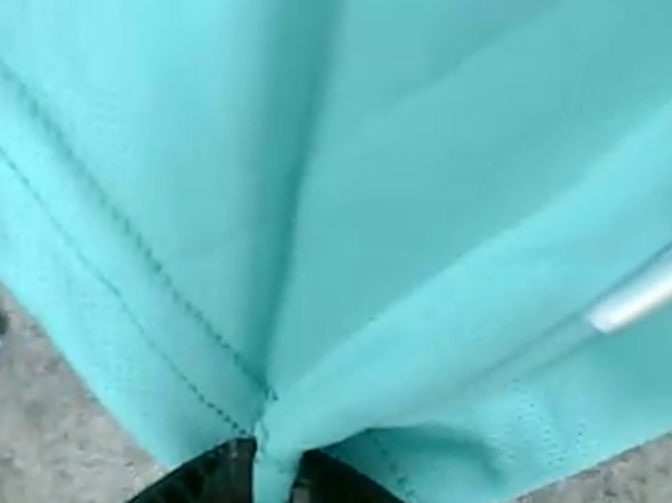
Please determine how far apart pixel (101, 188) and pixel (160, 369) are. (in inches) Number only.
1.1

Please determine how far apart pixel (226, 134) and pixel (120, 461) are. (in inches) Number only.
2.3

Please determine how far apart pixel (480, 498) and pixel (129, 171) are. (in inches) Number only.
2.8

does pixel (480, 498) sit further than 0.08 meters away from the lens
Yes

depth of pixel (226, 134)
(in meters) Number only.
0.114

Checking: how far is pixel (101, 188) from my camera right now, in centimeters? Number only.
11.6

